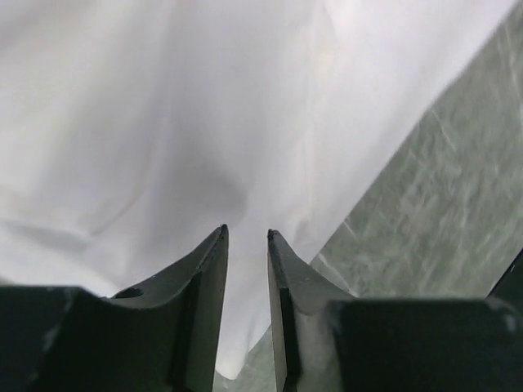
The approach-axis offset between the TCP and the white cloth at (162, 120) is 67 mm.
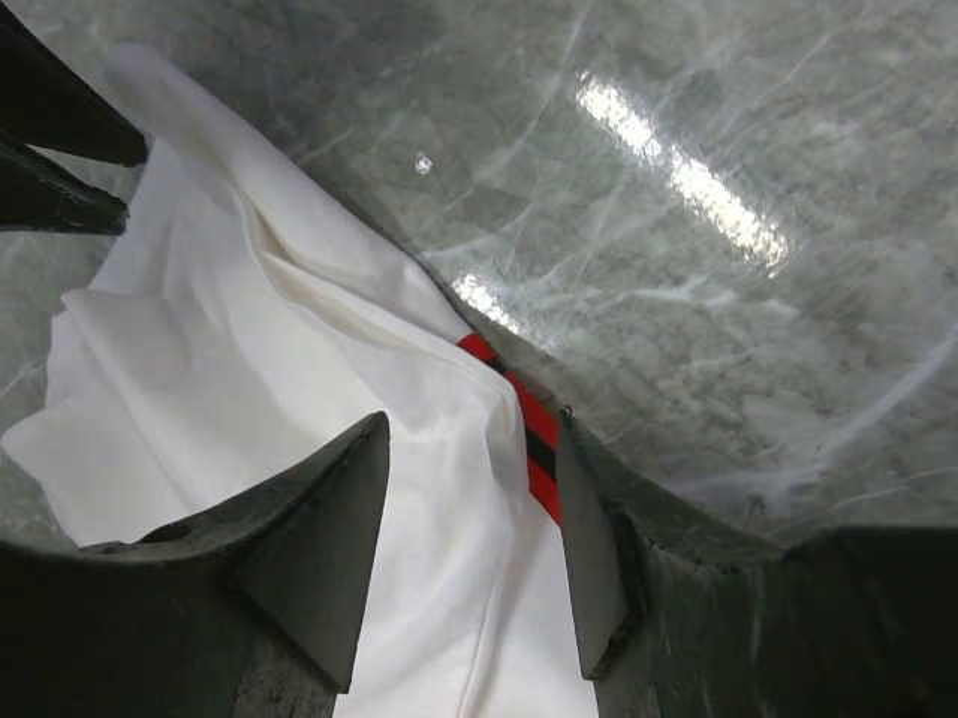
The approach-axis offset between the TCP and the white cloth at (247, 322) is 83 mm.
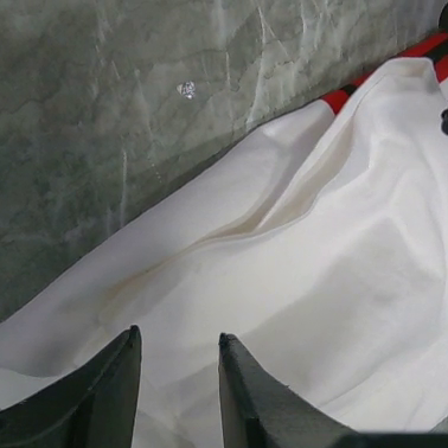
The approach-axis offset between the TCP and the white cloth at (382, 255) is 75 mm.
